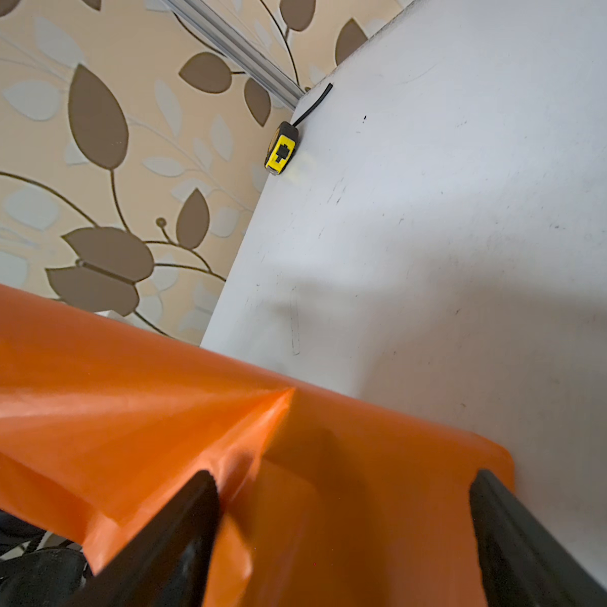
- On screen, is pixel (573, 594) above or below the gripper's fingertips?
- Below.
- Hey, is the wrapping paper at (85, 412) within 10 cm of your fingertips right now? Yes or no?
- Yes.
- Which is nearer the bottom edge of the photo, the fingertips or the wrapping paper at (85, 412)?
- The fingertips.
